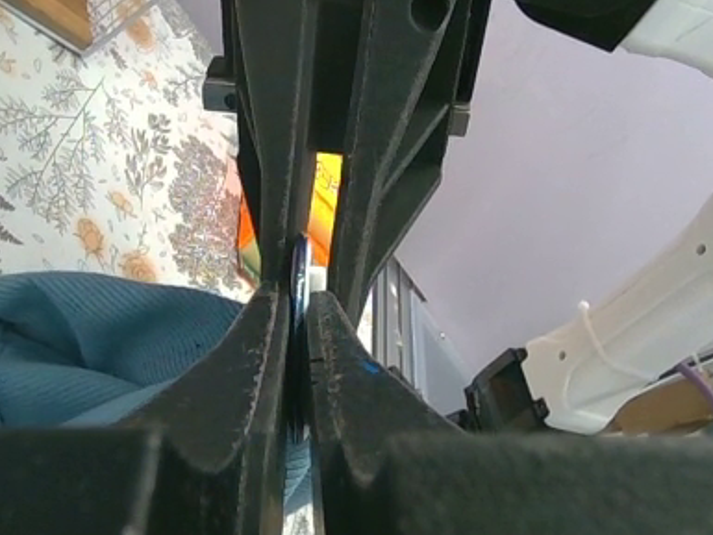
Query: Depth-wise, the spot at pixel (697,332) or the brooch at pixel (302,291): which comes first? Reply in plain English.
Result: The brooch at pixel (302,291) is closest.
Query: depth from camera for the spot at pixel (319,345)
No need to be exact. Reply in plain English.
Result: Somewhere near 4 inches.
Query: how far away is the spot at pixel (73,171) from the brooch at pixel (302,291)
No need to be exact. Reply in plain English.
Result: Straight line: 12 inches.
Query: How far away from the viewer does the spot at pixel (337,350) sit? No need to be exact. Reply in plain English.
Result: 4 inches, roughly.
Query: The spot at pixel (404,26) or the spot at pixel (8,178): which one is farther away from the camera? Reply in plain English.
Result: It's the spot at pixel (8,178).
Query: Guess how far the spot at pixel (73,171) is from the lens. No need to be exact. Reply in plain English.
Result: Roughly 16 inches from the viewpoint.
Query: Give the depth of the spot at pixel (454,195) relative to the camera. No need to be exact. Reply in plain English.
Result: I'd estimate 32 inches.
